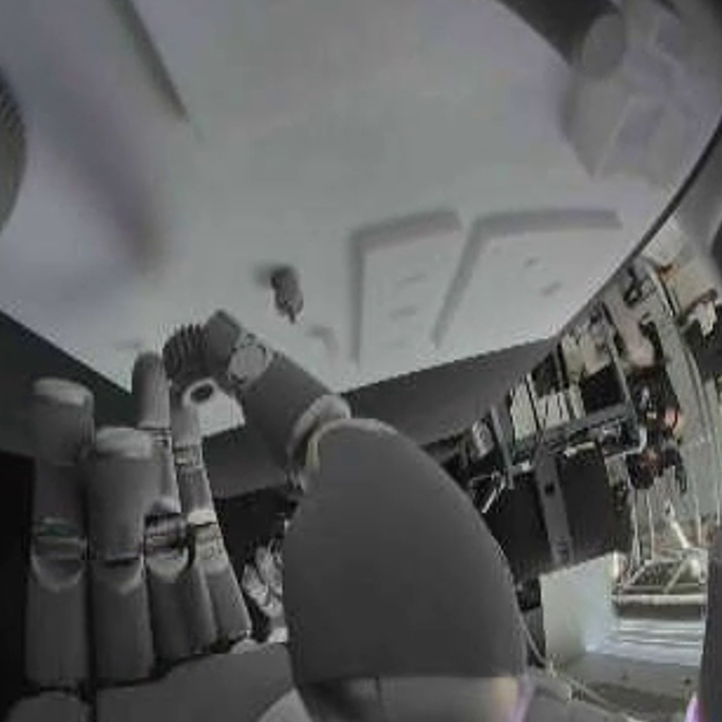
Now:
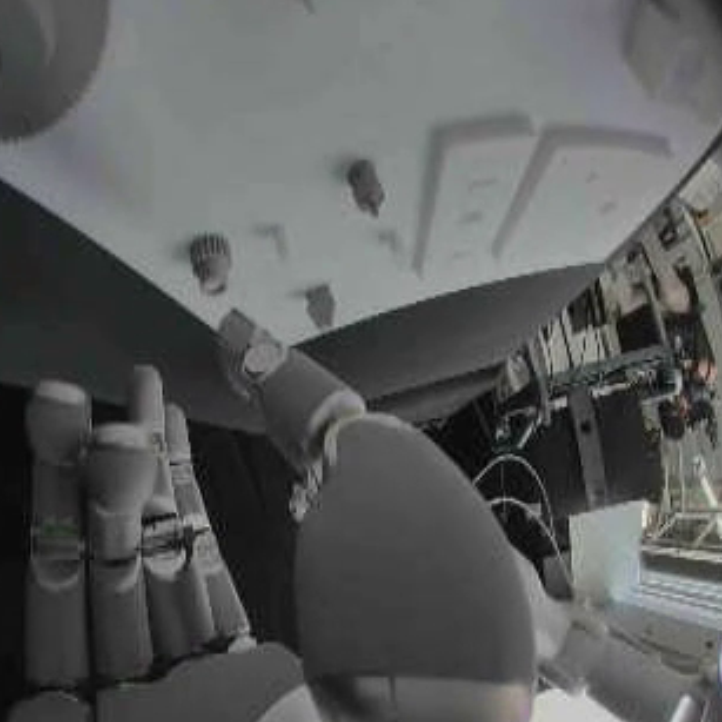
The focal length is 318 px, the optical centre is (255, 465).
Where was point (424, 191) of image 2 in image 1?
[352, 290]
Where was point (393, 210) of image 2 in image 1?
[322, 310]
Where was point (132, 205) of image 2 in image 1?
[71, 308]
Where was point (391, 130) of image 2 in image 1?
[309, 238]
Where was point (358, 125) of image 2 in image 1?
[275, 236]
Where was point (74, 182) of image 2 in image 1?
[17, 286]
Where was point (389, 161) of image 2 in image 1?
[314, 262]
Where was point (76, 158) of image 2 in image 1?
[17, 268]
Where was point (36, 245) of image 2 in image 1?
out of view
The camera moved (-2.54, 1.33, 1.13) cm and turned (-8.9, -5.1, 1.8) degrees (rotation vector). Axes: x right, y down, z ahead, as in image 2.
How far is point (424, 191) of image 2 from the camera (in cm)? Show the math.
Same point in image 1: (352, 290)
Lens distortion: too large to triangulate
Depth by eye ≈ 13.1 cm
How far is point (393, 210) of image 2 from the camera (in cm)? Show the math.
Same point in image 1: (322, 310)
Lens distortion: too large to triangulate
Depth by eye ≈ 14.5 cm
